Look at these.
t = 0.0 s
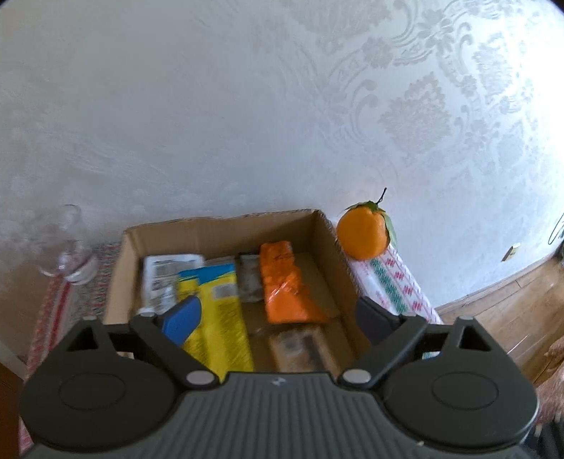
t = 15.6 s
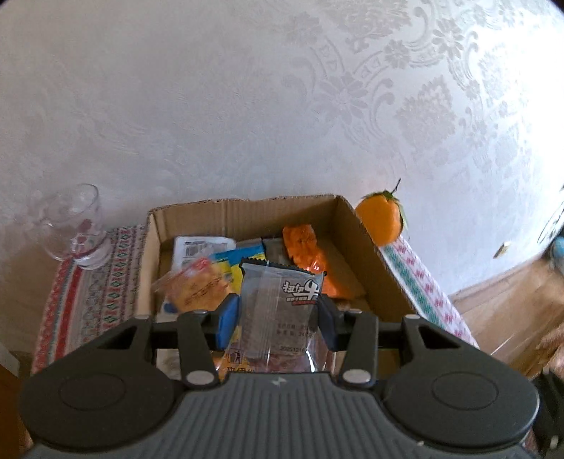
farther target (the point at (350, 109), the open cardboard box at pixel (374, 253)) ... The point at (350, 109)
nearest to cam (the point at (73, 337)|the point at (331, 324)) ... The point at (331, 324)
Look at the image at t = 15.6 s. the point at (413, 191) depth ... 48.0 centimeters
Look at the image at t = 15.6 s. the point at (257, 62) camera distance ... 27.1 centimeters
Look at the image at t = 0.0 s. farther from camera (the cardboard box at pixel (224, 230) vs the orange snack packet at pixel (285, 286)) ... The cardboard box
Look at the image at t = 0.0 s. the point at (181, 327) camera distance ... 10.6 centimeters
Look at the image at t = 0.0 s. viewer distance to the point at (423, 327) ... 8.0 centimeters
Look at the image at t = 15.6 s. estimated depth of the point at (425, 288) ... 34.5 centimeters
